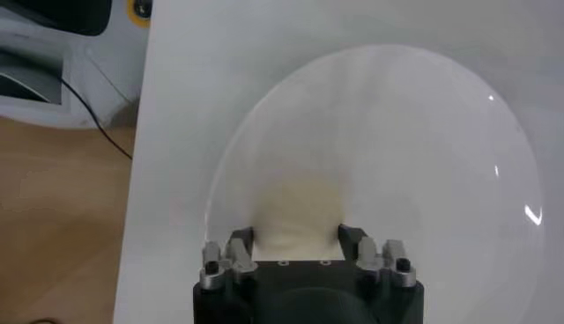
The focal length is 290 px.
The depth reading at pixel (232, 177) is 8.7 inches.
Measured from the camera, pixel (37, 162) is 35.5 inches away.
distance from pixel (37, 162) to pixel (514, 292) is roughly 46.7 inches
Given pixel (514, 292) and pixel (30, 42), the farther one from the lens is pixel (30, 42).
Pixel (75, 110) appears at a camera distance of 26.9 inches.
